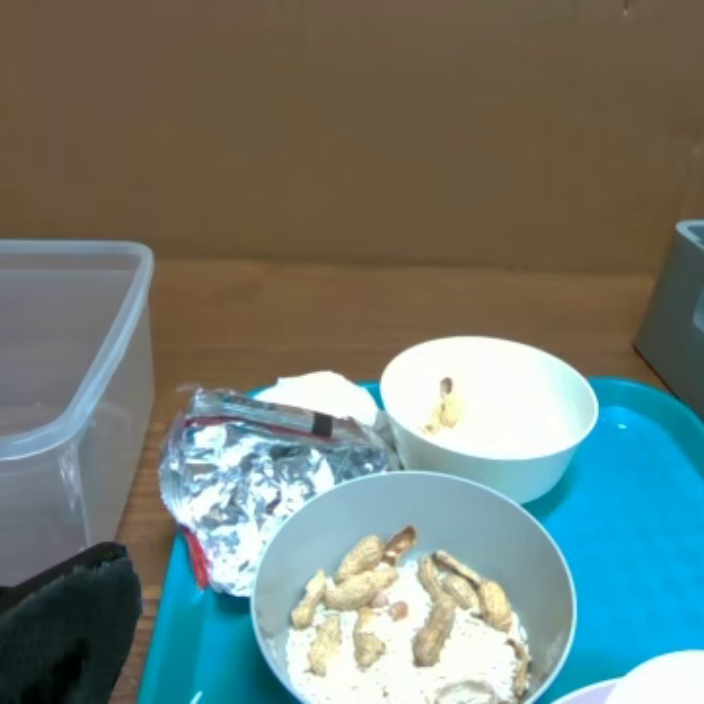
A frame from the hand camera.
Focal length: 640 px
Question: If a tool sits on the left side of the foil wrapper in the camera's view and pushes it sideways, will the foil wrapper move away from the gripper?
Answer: No

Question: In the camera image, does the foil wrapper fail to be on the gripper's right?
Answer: Yes

